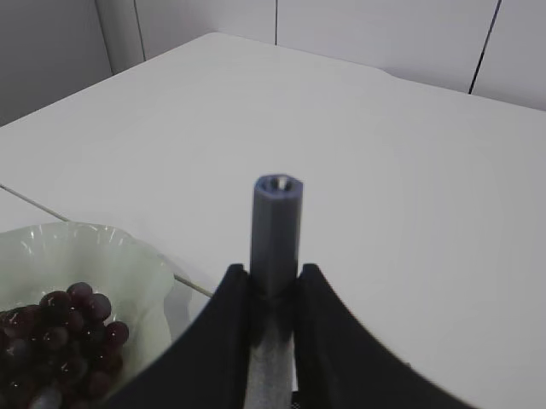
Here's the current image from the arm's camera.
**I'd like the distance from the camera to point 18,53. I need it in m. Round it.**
0.90 metres.

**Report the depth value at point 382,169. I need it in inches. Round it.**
21 inches.

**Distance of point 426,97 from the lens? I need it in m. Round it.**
0.70 metres.

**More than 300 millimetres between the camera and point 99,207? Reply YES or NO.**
YES.

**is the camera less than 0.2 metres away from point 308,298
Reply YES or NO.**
YES.

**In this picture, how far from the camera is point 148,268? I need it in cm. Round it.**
35 centimetres.

